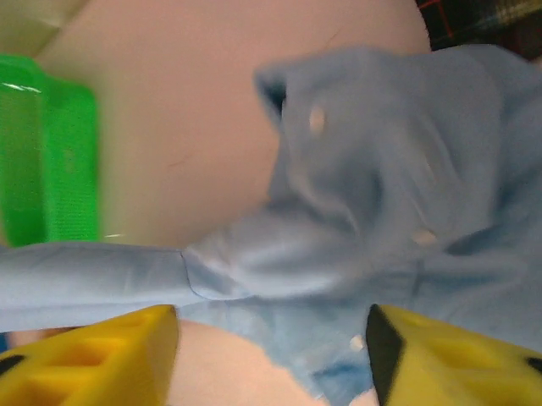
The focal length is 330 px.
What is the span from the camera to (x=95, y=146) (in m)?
0.582

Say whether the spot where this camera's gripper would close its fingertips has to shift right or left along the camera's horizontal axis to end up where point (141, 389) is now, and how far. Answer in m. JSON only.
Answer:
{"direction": "left", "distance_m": 0.029}

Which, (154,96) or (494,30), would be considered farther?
(154,96)

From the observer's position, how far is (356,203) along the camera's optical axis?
23.0cm

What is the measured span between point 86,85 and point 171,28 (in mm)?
251

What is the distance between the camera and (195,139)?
0.438m

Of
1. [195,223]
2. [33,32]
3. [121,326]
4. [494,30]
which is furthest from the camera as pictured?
[33,32]

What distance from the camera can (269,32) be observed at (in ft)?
1.127

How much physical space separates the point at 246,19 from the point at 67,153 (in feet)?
1.215

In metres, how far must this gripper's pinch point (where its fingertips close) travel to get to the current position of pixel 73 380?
0.051

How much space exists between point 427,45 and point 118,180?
505 millimetres

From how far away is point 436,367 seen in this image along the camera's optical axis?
61 millimetres

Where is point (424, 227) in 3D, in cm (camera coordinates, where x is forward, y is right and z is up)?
(21.4, 10.1, -1.6)

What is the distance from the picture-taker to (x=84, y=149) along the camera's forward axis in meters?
0.563

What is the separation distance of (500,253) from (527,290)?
0.095 ft

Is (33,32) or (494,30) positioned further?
(33,32)

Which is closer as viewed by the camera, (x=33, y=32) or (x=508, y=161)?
(x=508, y=161)

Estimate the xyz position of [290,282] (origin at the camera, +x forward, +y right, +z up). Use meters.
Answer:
(0.255, 0.016, -0.061)

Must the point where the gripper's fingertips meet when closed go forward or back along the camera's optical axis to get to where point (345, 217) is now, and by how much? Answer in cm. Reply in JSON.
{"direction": "forward", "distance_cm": 14.0}

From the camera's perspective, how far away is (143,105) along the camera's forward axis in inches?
19.45

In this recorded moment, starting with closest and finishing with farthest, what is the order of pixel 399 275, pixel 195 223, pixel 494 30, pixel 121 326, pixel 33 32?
pixel 121 326 < pixel 494 30 < pixel 399 275 < pixel 195 223 < pixel 33 32

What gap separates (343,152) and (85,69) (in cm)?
55.2

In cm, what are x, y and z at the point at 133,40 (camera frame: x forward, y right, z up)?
(48.3, -19.9, 23.9)

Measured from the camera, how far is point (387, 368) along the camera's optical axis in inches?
3.13

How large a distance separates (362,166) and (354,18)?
152mm

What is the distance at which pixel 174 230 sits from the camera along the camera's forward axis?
499mm

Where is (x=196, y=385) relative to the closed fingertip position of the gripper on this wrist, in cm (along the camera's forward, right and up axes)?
(44.2, -12.0, -26.2)
